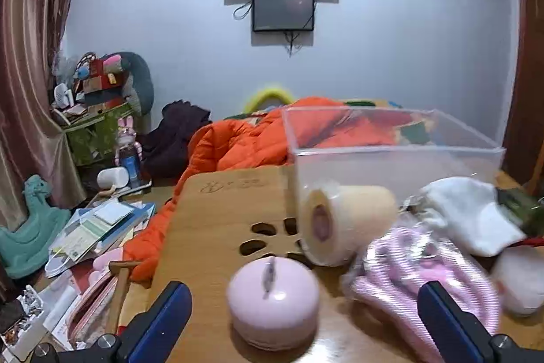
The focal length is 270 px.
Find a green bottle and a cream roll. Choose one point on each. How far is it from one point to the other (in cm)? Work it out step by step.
Green bottle: pixel (523, 209), depth ≈ 21.4 cm
Cream roll: pixel (348, 222), depth ≈ 18.3 cm
Difference in the image plane ≈ 19.8 cm
Depth difference = 21.4 − 18.3 = 3.1 cm
Distance = √(difference in the image plane² + depth difference²) = √(19.8² + 3.1²) = 20.0 cm
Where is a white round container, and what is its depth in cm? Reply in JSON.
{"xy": [523, 285], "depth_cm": 15.7}
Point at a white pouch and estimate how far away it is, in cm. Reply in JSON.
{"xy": [467, 212], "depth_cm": 22.1}
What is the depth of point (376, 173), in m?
0.258
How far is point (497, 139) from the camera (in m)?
2.153
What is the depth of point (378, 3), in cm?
146.4
